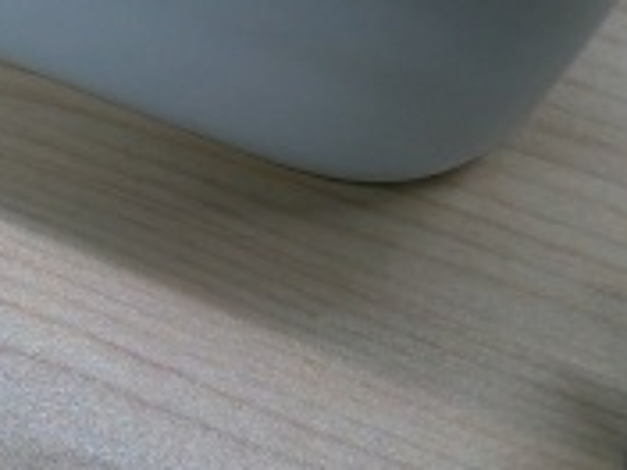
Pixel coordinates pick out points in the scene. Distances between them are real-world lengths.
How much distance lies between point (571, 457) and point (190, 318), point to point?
Approximately 51 millimeters.
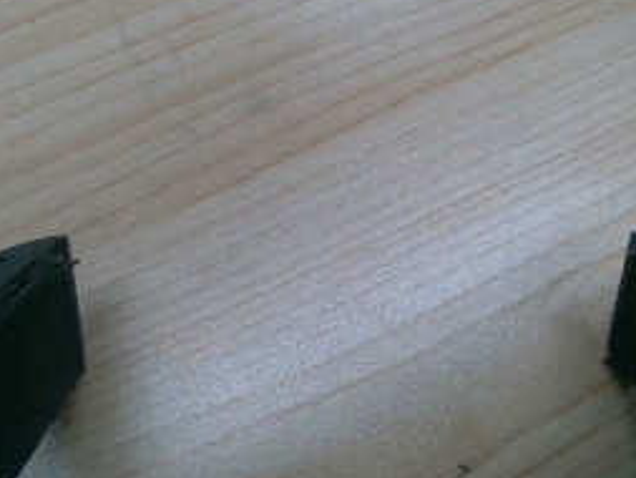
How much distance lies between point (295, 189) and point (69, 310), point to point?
Approximately 50 millimeters.
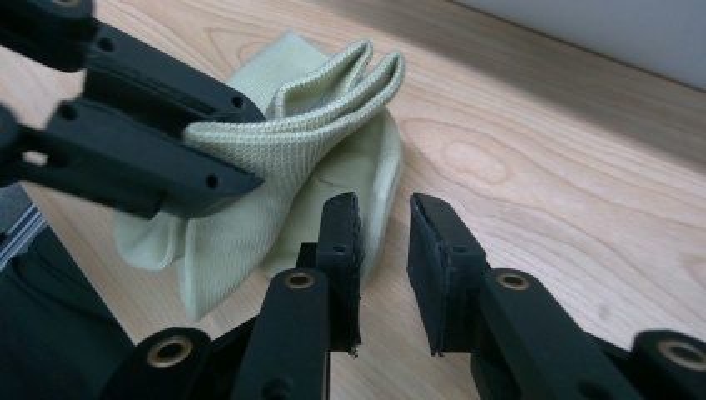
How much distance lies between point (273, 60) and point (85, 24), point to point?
Approximately 80 millimeters.
